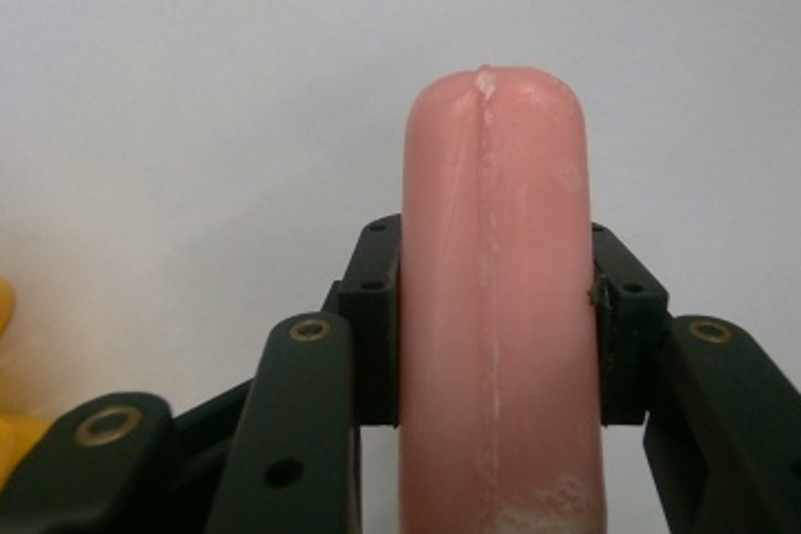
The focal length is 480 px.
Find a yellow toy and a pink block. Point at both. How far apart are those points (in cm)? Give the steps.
Yellow toy: at (10, 432), depth ~ 12.9 cm
Pink block: at (499, 374), depth ~ 7.5 cm
Difference in the image plane ~ 13.0 cm
Depth difference = 12.9 - 7.5 = 5.4 cm
Distance = sqrt(difference in the image plane**2 + depth difference**2) = sqrt(13.0**2 + 5.4**2) = 14.1 cm
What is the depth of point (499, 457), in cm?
7.3
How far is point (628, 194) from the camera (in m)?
0.202
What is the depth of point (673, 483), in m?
0.073
